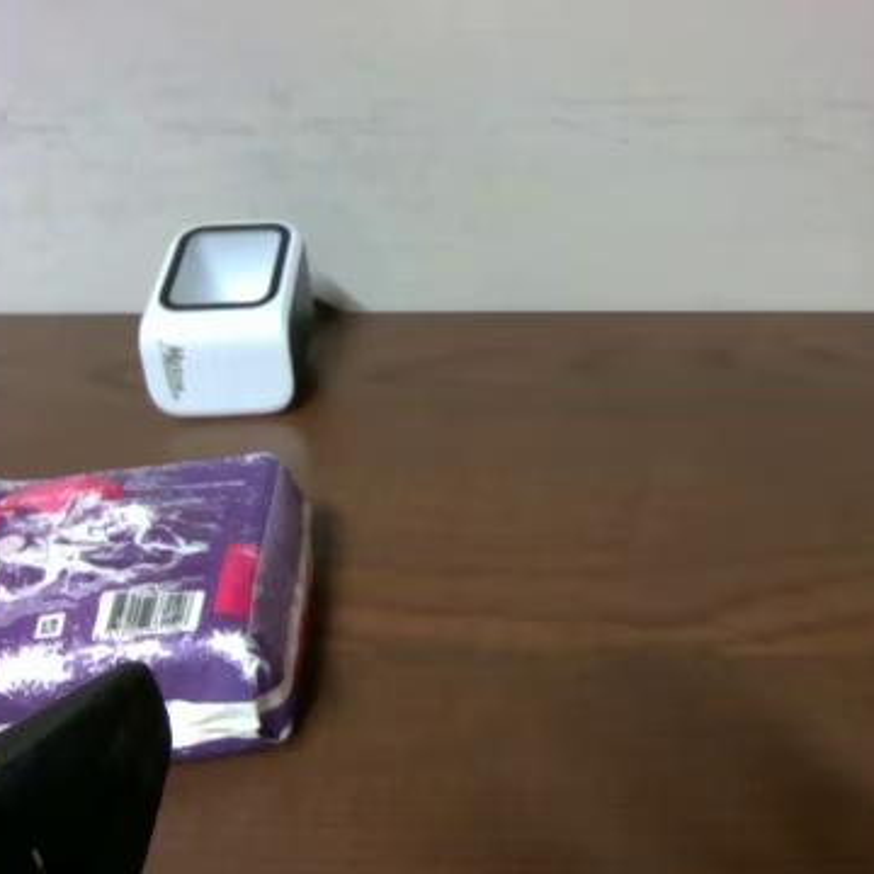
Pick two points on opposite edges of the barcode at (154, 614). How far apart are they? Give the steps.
Actual span ≈ 3.5 cm
Edge pixels: (98, 614), (200, 614)
Span in pixels = 200 - 98 = 102 px
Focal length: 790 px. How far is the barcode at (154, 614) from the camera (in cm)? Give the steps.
Distance from the camera = focal length * actual span / span in pixels = 790 * 3.5 / 102 = 27.1 cm
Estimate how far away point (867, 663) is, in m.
0.305
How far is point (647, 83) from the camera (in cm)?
52.3
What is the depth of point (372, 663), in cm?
31.2
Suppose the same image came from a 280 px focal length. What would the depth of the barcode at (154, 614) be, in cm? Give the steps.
Distance from the camera = focal length * actual span / span in pixels = 280 * 3.5 / 102 = 9.6 cm
